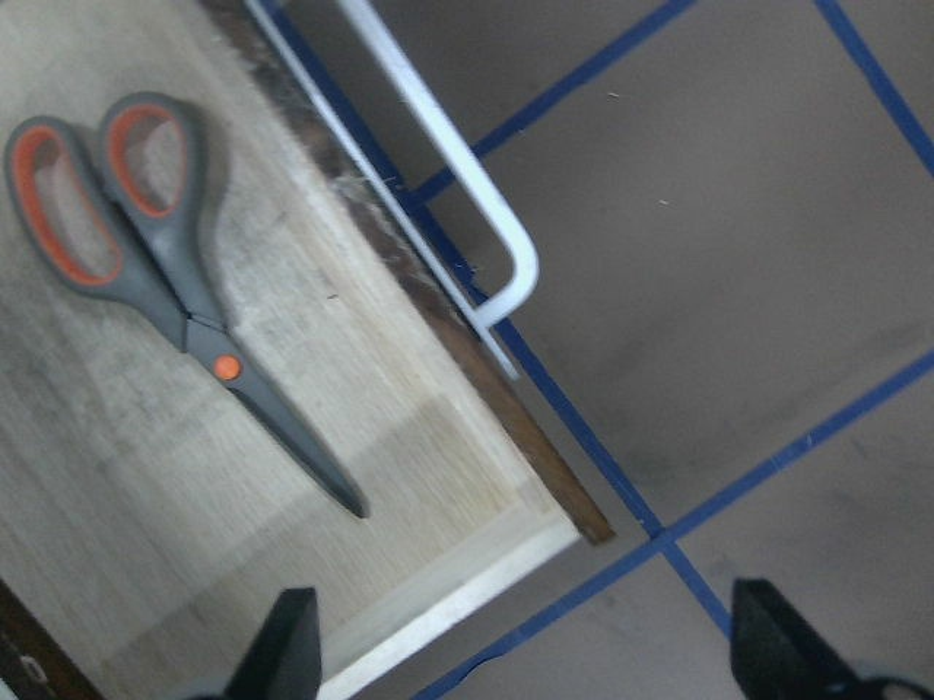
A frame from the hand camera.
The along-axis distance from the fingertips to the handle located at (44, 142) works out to 11.2cm.
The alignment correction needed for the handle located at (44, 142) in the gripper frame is 17.7cm to the left and 12.8cm up.
